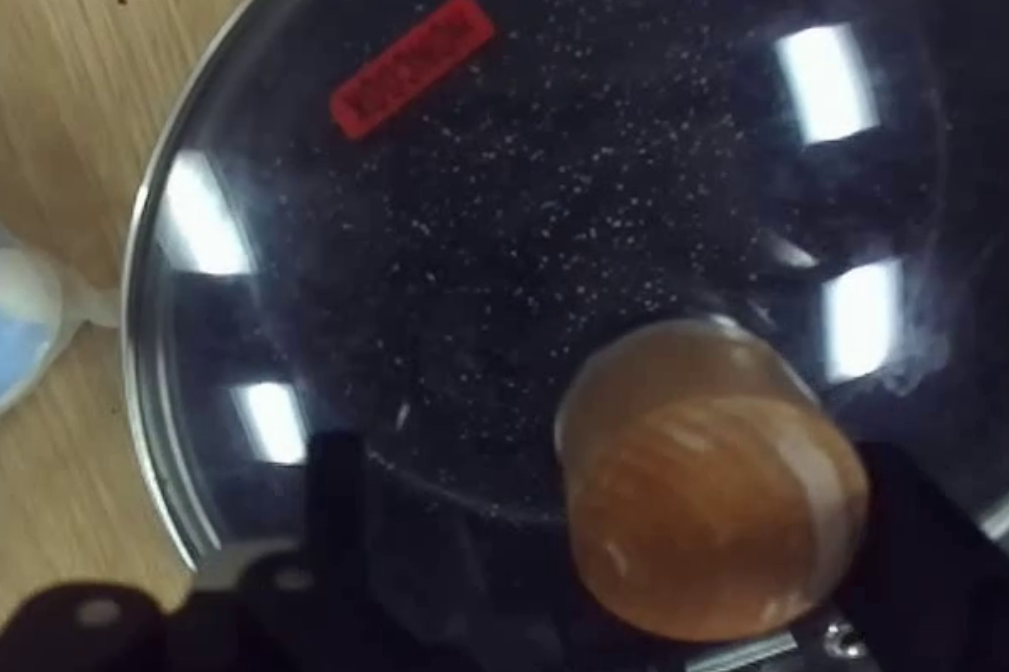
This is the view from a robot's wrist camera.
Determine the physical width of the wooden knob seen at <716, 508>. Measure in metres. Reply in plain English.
Measured across, the wooden knob seen at <716, 508> comes to 0.034 m.
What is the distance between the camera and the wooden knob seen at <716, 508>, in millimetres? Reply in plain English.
The depth of the wooden knob seen at <716, 508> is 140 mm.
